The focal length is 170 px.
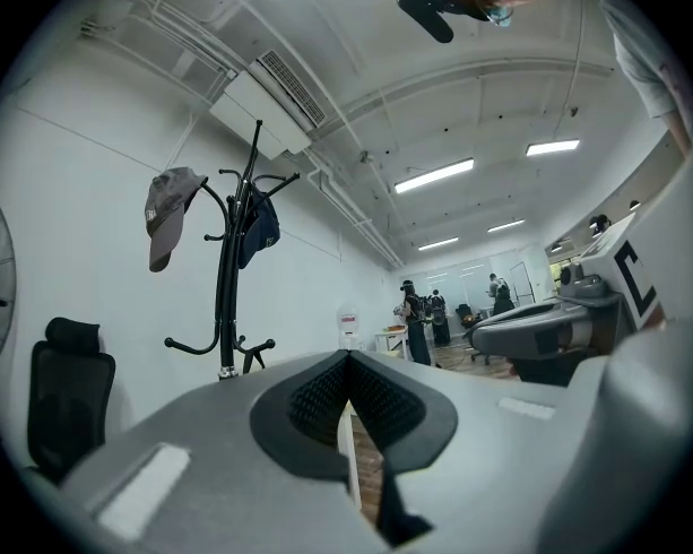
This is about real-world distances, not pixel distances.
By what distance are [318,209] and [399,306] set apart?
2192mm

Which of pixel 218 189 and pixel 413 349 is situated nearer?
pixel 218 189

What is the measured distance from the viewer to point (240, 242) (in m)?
0.414

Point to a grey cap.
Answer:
(170,211)

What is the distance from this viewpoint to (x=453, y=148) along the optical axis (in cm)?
219.1

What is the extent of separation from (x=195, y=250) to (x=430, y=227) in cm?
505.4

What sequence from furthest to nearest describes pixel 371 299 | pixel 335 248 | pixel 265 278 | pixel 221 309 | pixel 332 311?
pixel 371 299
pixel 335 248
pixel 332 311
pixel 265 278
pixel 221 309

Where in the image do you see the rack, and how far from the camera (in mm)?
(225, 290), 368 mm

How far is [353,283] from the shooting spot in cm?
308.4

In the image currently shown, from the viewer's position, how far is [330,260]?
2586 millimetres

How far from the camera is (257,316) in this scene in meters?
1.353

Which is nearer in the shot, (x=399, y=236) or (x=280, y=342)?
(x=280, y=342)

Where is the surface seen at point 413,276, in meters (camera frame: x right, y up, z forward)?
(2.124, 0.010, 5.237)

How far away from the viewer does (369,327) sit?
3218 mm

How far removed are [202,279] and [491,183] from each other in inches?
206.89

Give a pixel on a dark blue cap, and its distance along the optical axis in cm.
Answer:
(258,227), 43.2 cm

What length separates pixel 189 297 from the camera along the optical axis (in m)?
0.893

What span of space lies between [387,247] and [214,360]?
3.709 m

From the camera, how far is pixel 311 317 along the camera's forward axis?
195.7 centimetres

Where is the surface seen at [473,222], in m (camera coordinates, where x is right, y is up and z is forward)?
(3.729, 1.583, 4.212)
